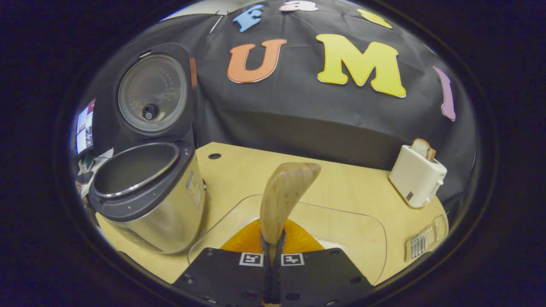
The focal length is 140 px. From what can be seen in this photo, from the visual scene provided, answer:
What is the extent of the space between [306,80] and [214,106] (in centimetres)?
54.3

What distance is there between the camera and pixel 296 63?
0.43 meters

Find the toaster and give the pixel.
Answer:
[417,175]

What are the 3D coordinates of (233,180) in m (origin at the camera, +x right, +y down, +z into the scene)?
(-0.109, 0.047, 0.393)

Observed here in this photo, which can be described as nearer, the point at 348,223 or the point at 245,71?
the point at 348,223

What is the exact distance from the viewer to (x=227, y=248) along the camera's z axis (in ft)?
0.26

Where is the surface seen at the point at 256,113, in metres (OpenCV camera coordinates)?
(-0.069, -0.282, 0.620)

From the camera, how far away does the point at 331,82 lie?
412 millimetres

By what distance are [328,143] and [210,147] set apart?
536 mm

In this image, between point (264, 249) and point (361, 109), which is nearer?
point (264, 249)

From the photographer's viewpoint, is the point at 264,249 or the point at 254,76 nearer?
the point at 264,249

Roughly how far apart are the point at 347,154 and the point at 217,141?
0.74 meters

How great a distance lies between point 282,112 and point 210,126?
0.50 meters

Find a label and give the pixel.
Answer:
(194, 190)

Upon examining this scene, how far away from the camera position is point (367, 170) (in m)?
0.47

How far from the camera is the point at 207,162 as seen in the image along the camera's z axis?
0.49m

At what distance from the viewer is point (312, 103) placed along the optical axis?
1.597 ft

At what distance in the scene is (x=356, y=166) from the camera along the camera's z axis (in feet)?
1.64

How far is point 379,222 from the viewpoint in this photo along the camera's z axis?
23.5cm
